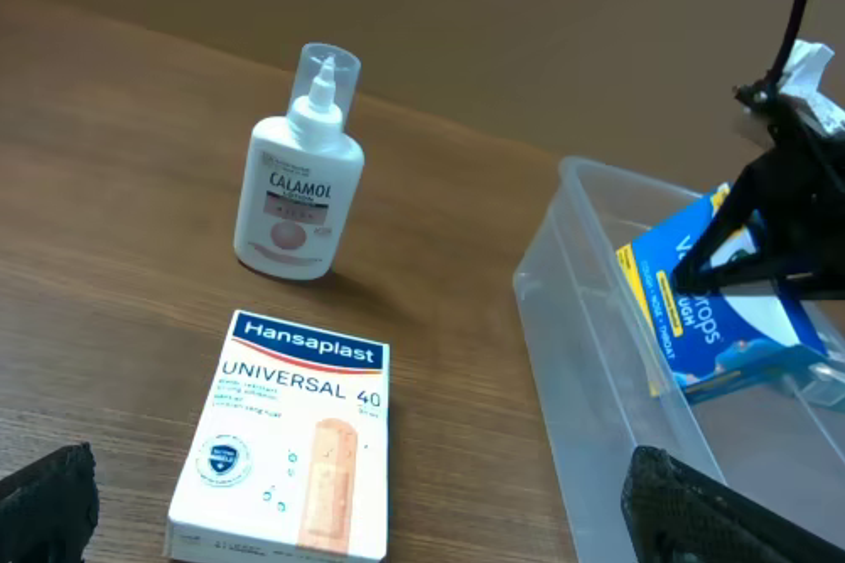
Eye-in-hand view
Which way should the wrist camera pan, right or left, to push the white Hansaplast box at column 279, row 513 out of the image soonest? -> right
To centre the white Hansaplast box at column 279, row 513 in a zoomed-in view, which direction should the view window pan, left or right? -> left
Suppose a fan blew on the container at column 795, row 439 from the side that faces the centre of the picture. Which way would it get pushed, left or right? -> right
Which border of the frame, left or right, lies nearest the container at column 795, row 439? -> right
